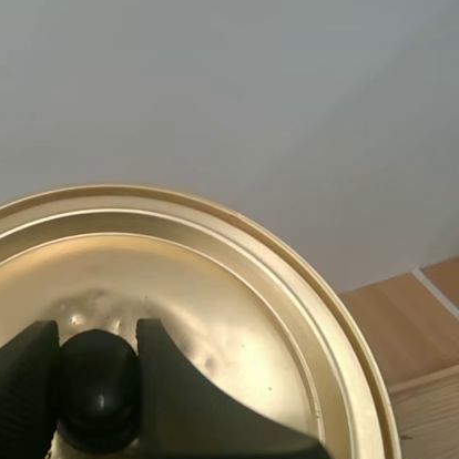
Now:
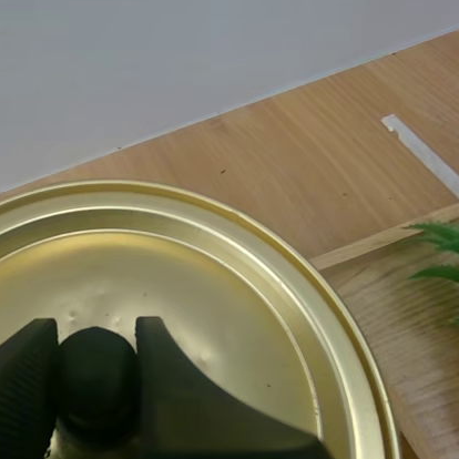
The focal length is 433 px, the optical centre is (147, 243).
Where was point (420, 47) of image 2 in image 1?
[359, 293]
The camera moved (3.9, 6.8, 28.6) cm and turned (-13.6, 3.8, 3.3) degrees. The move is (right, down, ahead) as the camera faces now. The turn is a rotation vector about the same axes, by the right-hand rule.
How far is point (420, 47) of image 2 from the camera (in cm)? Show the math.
In image 1: (359, 293)
Lens distortion: too large to triangulate
Estimated depth ≈ 35.2 cm
